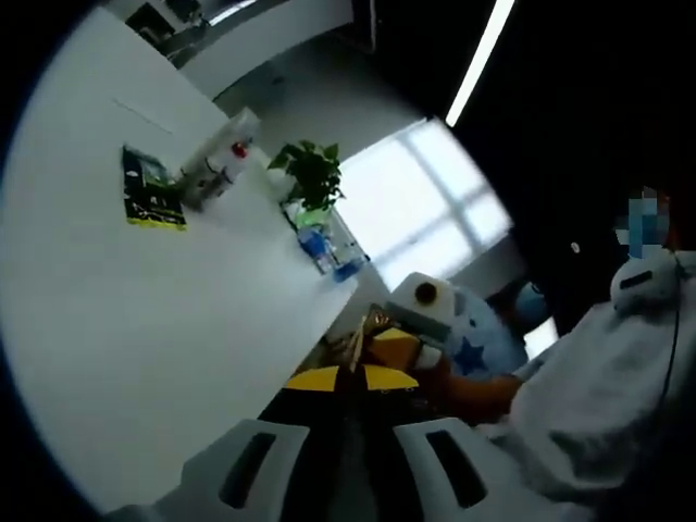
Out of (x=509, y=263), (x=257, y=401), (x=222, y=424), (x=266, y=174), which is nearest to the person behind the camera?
(x=222, y=424)

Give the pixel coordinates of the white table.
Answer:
[140,327]

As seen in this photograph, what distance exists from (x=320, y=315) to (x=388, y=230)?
193.7cm

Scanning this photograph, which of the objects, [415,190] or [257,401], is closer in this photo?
[257,401]

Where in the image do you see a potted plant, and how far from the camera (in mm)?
(310, 174), 1015 mm

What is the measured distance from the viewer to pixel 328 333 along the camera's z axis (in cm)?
249.3

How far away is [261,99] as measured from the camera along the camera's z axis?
2.443 metres

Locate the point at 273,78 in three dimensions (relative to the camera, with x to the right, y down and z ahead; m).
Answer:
(-1.137, -2.640, 2.425)

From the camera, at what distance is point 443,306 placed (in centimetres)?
22.5

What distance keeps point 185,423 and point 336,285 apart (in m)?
0.982

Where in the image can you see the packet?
[150,191]

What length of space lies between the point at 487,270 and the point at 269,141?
305.4 cm

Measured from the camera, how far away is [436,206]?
240.7cm

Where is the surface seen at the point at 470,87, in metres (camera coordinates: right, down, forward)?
(1.039, -1.521, 1.392)

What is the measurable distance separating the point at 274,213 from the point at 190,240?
0.562 meters

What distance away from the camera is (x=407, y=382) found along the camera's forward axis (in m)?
0.087

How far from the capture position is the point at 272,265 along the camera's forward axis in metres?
0.542

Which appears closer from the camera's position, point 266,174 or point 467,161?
point 266,174

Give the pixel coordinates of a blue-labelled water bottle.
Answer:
(321, 248)

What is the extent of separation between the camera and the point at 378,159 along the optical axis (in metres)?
2.460

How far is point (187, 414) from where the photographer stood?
0.133m
